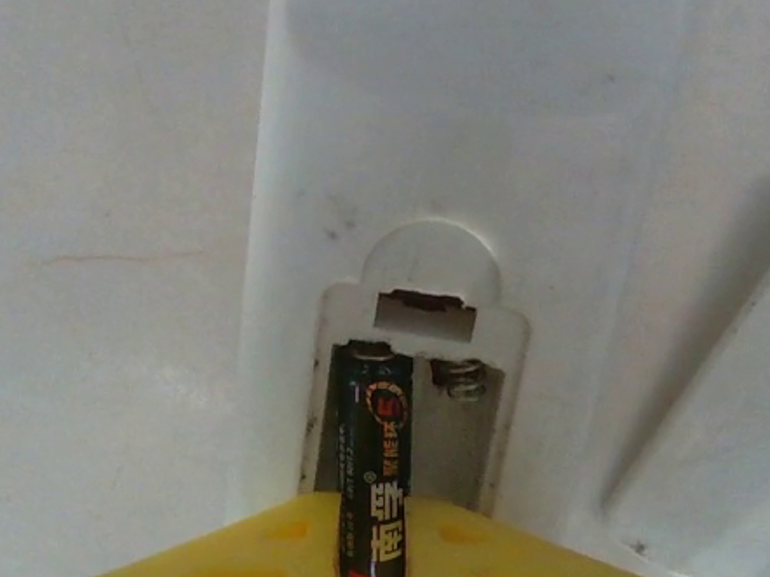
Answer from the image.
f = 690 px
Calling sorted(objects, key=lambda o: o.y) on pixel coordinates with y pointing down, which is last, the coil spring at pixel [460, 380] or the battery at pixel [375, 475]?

The battery

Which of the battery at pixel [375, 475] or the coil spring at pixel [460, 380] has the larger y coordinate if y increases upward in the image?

The coil spring

